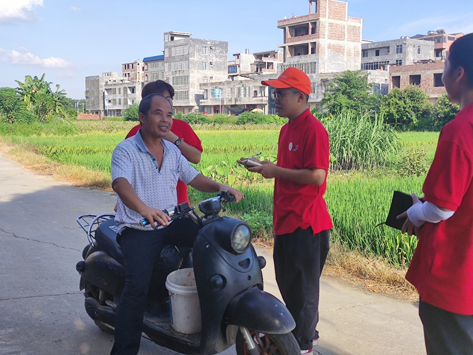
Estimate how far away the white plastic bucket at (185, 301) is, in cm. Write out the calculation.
Endpoints: (179, 269), (188, 334)
Physical size: about 37.0 cm
Size in pixels = sqrt((188 - 179)^2 + (334 - 269)^2) = 66 px
Focal length: about 490 px
Distance from the camera = focal length * physical size / size in pixels = 490 * 37.0 / 66 = 274.7 cm
